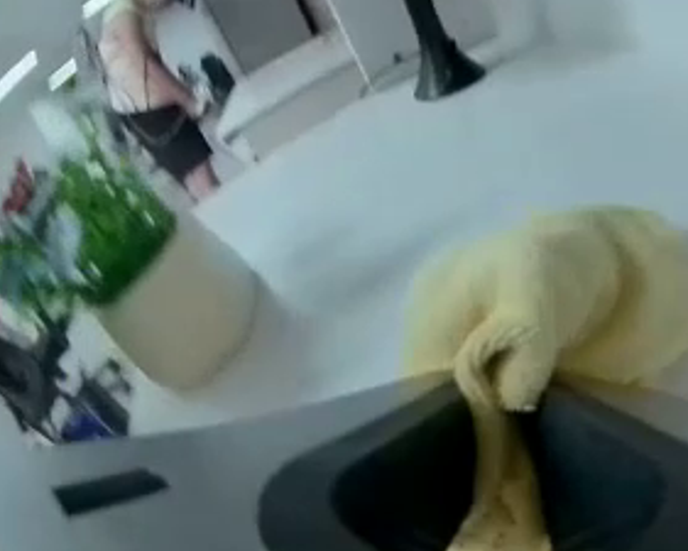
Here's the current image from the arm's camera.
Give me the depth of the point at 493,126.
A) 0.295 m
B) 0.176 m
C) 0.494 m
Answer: A
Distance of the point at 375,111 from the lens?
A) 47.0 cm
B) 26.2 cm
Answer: A
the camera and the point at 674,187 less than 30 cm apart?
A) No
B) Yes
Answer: B
